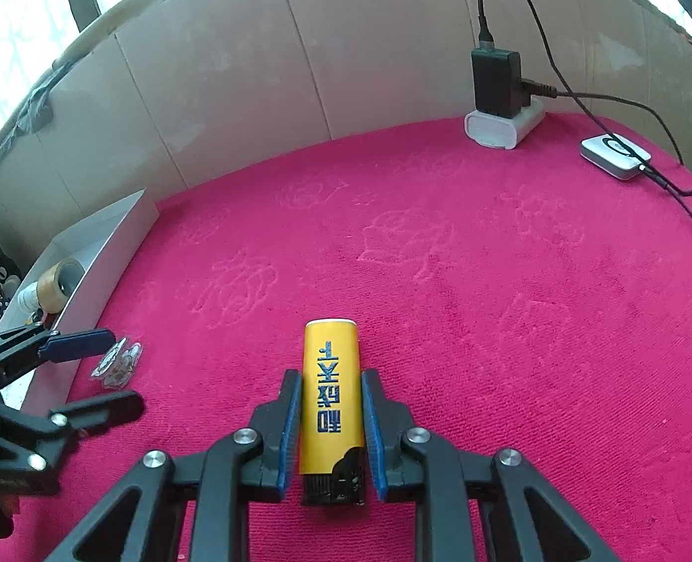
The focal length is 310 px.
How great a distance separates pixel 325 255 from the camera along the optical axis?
0.191m

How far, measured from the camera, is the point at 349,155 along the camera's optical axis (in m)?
0.288

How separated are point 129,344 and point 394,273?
0.625 feet

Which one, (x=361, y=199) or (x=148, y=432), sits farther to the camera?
(x=361, y=199)

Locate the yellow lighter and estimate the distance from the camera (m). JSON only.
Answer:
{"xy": [332, 400], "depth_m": 0.110}

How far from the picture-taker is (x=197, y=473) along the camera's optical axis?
6.3cm

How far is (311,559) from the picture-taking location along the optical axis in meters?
0.078

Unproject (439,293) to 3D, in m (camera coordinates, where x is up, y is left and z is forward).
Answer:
(-0.006, -0.048, 0.151)

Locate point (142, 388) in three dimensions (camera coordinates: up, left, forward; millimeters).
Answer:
(-65, 125, 149)

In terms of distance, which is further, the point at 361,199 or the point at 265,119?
the point at 265,119

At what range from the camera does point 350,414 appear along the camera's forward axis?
0.352 feet

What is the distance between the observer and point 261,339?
157 mm

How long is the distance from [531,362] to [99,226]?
480mm

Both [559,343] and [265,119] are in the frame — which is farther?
[265,119]

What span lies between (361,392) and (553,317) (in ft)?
0.330

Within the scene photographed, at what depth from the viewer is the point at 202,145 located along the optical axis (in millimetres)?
314

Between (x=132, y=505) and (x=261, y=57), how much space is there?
364 mm

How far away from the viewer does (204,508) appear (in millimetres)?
48
